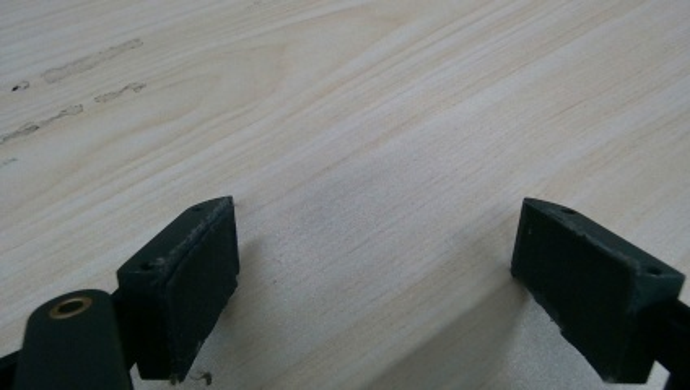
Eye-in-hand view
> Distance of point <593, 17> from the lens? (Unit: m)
0.162 metres
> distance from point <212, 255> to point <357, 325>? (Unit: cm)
4.8 centimetres
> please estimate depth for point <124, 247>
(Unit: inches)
4.5 inches
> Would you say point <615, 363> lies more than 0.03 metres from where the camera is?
yes
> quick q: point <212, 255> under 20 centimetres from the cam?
yes
